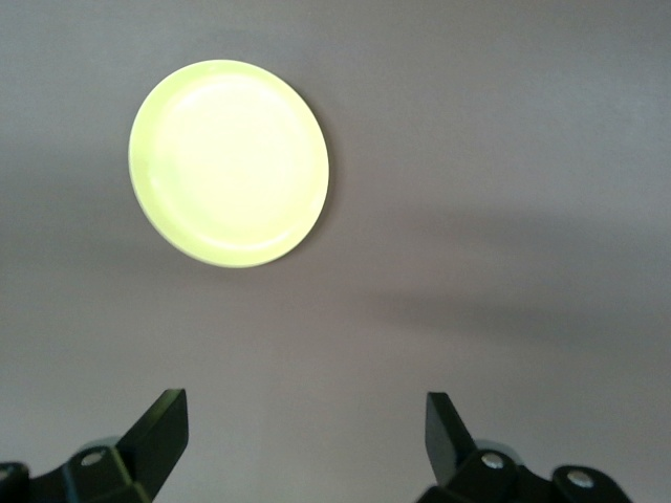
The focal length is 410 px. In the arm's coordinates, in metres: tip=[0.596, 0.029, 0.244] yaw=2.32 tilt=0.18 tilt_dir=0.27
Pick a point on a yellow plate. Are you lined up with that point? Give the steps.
Yellow plate: at (229, 157)
Going straight down, the gripper lands at: (344, 246)
Offset right in the image ≈ -0.106 m
Offset up in the image ≈ 0.087 m
Image right, in the arm's axes = (cos(yaw), sin(yaw)) = (cos(2.32), sin(2.32)) = (-0.681, 0.732)
Image up, in the arm's axes = (-sin(yaw), cos(yaw)) = (-0.732, -0.681)
Move = offset right × image right + offset up × image up = -0.106 × (-0.681, 0.732) + 0.087 × (-0.732, -0.681) = (0.009, -0.137) m
Goal = tip + move = (0.596, 0.029) + (0.009, -0.137) = (0.605, -0.108) m
Distance to move = √(0.009² + (-0.137)²) = 0.137 m
Lined up (within 0.02 m)? 0.137 ≥ 0.02, so no
